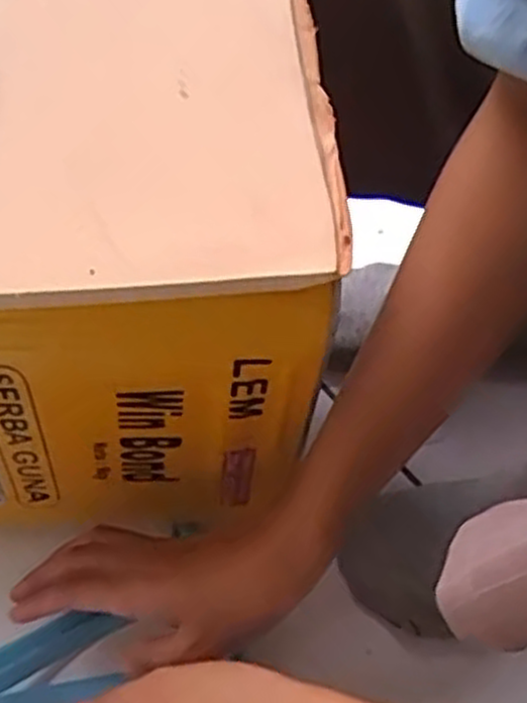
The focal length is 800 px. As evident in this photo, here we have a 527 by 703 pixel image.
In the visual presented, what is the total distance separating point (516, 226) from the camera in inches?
12.92

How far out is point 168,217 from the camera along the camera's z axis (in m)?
0.295

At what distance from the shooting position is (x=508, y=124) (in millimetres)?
320

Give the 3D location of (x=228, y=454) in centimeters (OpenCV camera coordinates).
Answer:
(-1.7, 5.0, 39.3)

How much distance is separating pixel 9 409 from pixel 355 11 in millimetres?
255

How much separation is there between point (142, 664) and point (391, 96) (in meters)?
0.307

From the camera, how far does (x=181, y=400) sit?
0.351 meters

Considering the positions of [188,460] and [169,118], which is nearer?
[169,118]

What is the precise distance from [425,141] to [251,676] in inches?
10.86

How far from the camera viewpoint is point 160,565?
37.3 centimetres

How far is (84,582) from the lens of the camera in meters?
0.382

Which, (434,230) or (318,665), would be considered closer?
(434,230)

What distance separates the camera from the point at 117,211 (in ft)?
0.971

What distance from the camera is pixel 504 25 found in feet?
0.942

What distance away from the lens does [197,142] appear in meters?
0.317

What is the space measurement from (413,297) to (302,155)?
80 mm

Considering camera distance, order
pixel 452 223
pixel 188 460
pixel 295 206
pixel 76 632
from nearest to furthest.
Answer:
pixel 295 206
pixel 452 223
pixel 188 460
pixel 76 632

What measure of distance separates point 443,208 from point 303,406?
10.5 centimetres

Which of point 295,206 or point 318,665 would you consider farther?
point 318,665

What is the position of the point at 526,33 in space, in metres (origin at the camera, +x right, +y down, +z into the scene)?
(0.091, -0.110, 0.282)

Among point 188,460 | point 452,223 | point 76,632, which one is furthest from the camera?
point 76,632

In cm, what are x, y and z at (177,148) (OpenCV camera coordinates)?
(-3.5, -8.1, 31.5)

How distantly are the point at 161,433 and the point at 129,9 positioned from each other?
198mm
